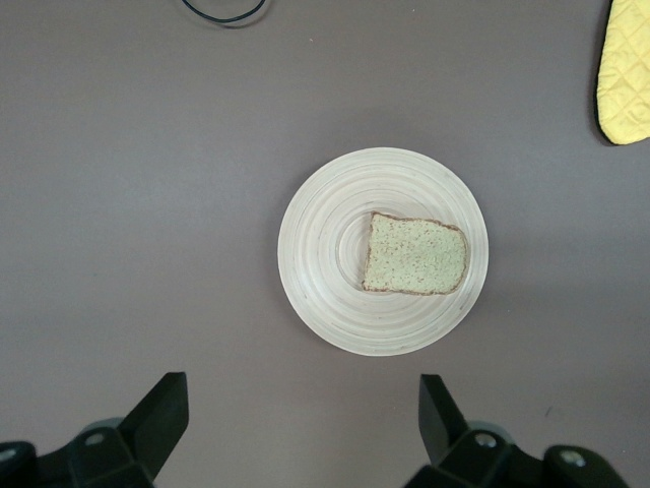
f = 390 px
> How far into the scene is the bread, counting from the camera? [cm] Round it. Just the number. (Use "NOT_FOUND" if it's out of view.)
58
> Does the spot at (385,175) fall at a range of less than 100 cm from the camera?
Yes.
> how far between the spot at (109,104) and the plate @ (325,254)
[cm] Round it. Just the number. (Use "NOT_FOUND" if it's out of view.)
40
